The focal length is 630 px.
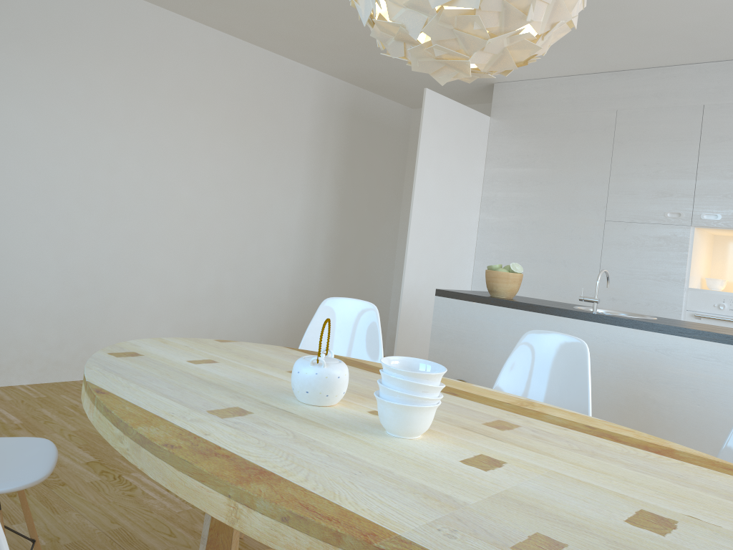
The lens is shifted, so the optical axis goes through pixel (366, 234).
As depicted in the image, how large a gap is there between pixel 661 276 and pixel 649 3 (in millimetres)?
1905

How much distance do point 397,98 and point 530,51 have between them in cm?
508

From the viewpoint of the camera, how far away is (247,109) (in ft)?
17.2

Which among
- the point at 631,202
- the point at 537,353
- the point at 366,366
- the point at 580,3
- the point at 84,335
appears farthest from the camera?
the point at 631,202

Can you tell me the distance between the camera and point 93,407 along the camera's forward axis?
145 cm

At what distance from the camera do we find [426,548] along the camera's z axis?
88 centimetres

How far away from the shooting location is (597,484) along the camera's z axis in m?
1.23

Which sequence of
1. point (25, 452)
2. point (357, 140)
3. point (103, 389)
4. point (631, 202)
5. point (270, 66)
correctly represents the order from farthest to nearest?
point (357, 140) → point (270, 66) → point (631, 202) → point (25, 452) → point (103, 389)

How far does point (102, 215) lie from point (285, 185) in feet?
5.53

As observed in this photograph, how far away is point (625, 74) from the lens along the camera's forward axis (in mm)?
4801

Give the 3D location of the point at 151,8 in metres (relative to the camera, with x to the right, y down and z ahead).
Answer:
(-1.55, -1.63, 4.56)

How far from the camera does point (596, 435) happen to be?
1.61m

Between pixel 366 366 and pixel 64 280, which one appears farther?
pixel 64 280

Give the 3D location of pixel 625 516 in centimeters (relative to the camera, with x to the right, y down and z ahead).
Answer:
(44, 48, 108)

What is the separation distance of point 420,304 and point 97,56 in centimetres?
293

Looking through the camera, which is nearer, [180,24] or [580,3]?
[580,3]

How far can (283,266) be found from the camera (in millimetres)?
5674

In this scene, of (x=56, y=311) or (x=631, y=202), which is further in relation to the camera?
(x=631, y=202)

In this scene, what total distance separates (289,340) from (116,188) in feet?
7.02

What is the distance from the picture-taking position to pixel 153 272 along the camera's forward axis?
4724 millimetres

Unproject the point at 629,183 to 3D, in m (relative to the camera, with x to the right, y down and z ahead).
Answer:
(1.96, -0.38, 4.71)

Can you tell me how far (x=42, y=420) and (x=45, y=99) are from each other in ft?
6.56

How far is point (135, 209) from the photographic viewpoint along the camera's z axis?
458 centimetres
